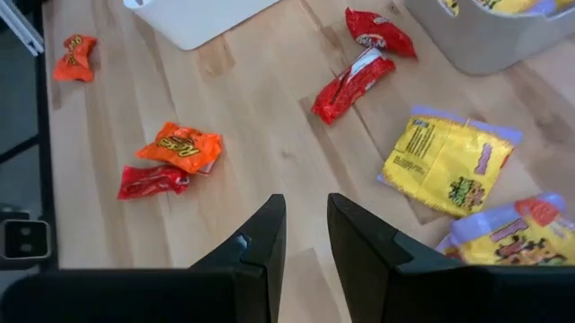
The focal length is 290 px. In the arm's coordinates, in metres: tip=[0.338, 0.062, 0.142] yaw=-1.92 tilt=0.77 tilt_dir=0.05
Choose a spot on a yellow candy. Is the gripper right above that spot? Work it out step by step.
Yellow candy: at (446, 163)
Spot straight below the gripper: (363, 237)
Error right in the picture ~ 0.068 m
Error up in the picture ~ 0.052 m
Picture right, in the arm's axes = (cos(yaw), sin(yaw)) = (cos(-1.92), sin(-1.92)) = (-0.342, -0.940)
Picture up, in the arm's axes = (-sin(yaw), cos(yaw)) = (0.940, -0.342)
Move = error right * picture right + error up * picture up = 0.068 * (-0.342, -0.940) + 0.052 * (0.940, -0.342) = (0.026, -0.082) m
Target = tip + move = (0.338, 0.062) + (0.026, -0.082) = (0.364, -0.020) m
Length of the move = sqrt(0.026**2 + (-0.082)**2) = 0.086 m
Lined up (within 0.02 m)? 0.086 >= 0.02, so no
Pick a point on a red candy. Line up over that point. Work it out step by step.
Red candy: at (353, 82)
Spot straight below the gripper: (363, 237)
Error right in the picture ~ 0.005 m, after correcting for the viewing angle (in raw pixels, the point is left of the landing spot)
Error up in the picture ~ 0.134 m
Picture right, in the arm's axes = (cos(yaw), sin(yaw)) = (cos(-1.92), sin(-1.92)) = (-0.342, -0.940)
Picture up, in the arm's axes = (-sin(yaw), cos(yaw)) = (0.940, -0.342)
Move = error right * picture right + error up * picture up = 0.005 * (-0.342, -0.940) + 0.134 * (0.940, -0.342) = (0.124, -0.051) m
Target = tip + move = (0.338, 0.062) + (0.124, -0.051) = (0.462, 0.011) m
Length of the move = sqrt(0.124**2 + (-0.051)**2) = 0.134 m
Lined up already (within 0.02 m)? 0.134 >= 0.02, so no
